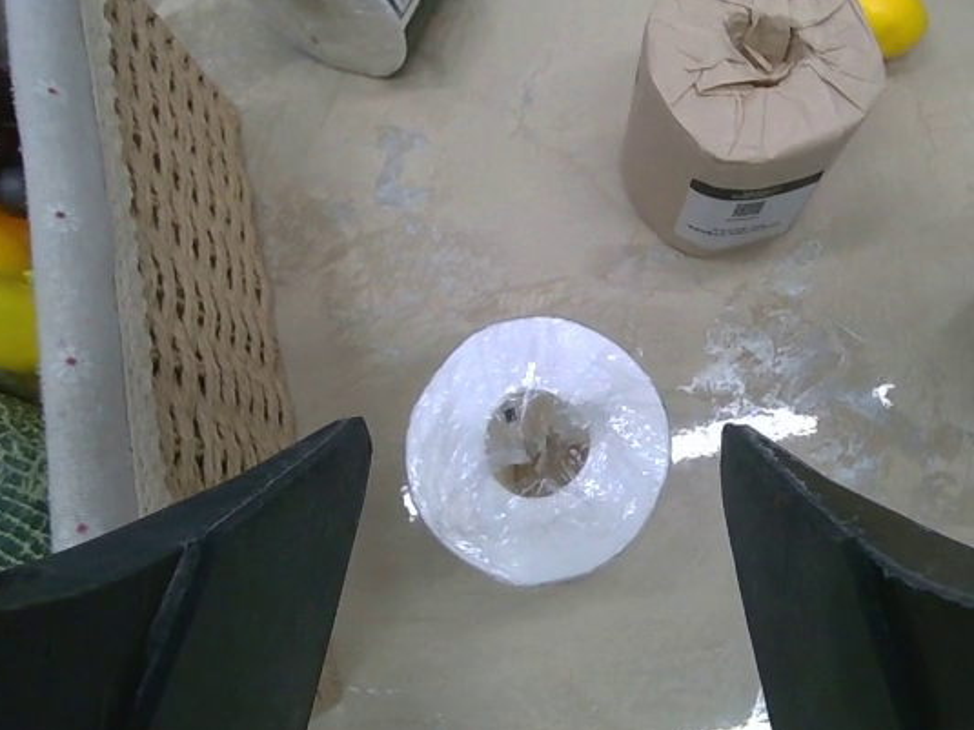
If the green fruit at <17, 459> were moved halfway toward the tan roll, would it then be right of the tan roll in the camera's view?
No
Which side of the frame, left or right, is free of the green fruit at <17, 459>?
Right
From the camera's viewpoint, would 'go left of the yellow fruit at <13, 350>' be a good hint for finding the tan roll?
No
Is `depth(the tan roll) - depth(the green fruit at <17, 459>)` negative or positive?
Positive
